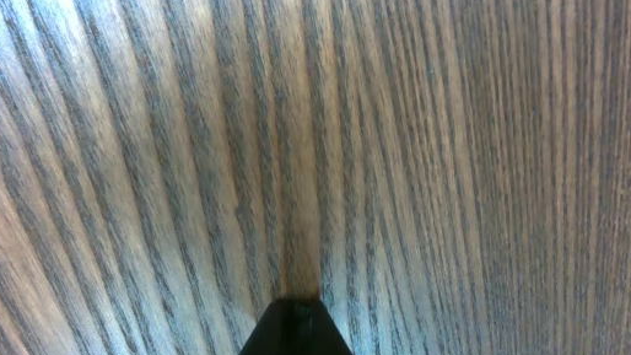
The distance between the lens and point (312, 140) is 81 mm.
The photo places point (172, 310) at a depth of 93 mm.
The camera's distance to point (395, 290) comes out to 97 mm.
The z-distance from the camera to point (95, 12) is 68 mm.
